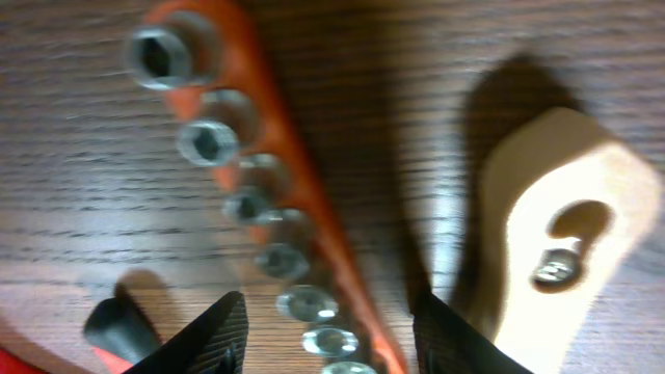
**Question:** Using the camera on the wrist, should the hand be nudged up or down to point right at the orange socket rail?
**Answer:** up

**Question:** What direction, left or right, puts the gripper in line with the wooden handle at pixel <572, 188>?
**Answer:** right

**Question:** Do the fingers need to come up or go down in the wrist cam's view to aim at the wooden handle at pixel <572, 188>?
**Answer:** up

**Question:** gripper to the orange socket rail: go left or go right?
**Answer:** left

